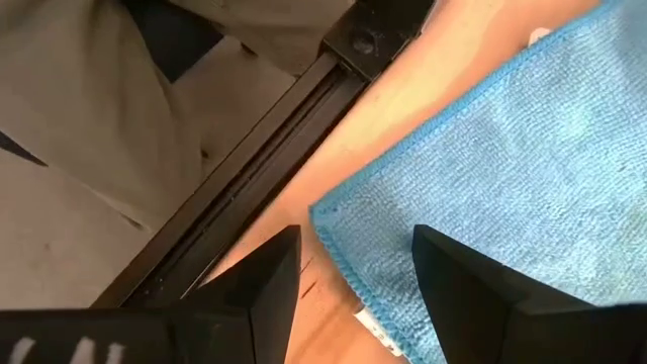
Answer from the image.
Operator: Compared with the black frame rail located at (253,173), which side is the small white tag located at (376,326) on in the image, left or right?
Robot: right
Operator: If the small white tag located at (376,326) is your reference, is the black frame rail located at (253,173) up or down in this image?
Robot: up
